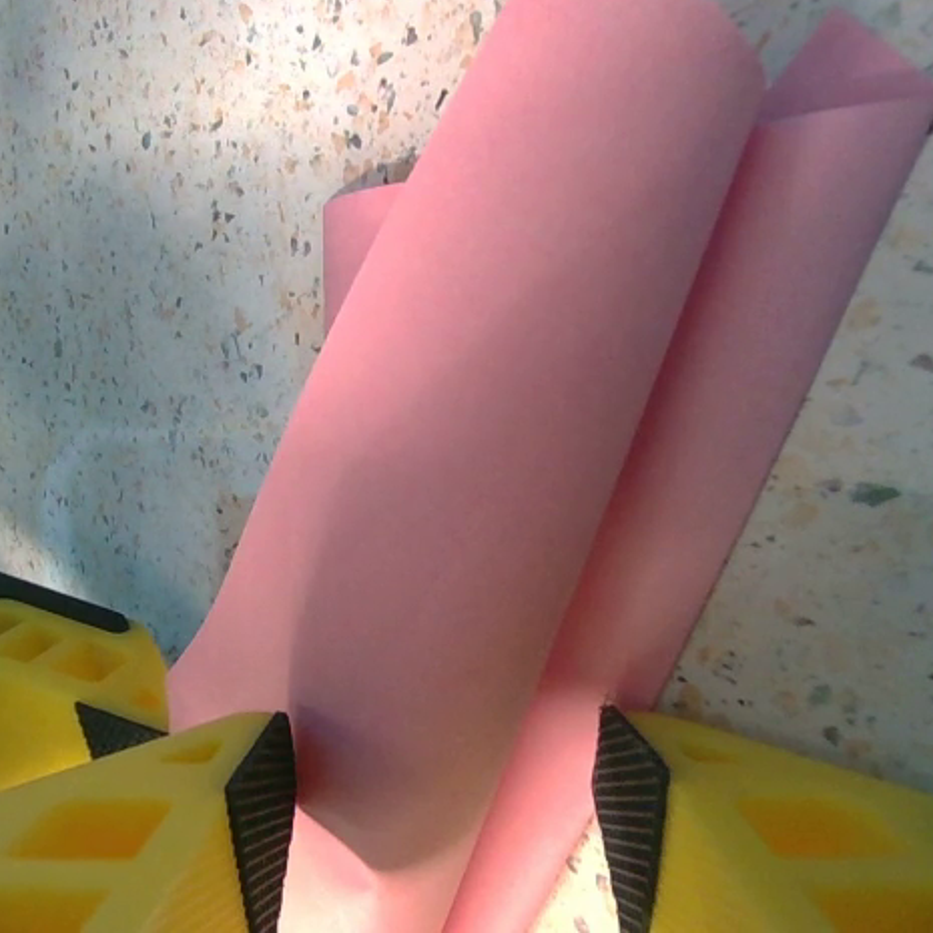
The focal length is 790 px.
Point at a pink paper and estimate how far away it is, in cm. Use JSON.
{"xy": [845, 119], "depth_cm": 6.9}
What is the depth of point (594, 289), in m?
0.071
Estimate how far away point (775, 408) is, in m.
0.075
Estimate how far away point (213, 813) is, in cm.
6.6
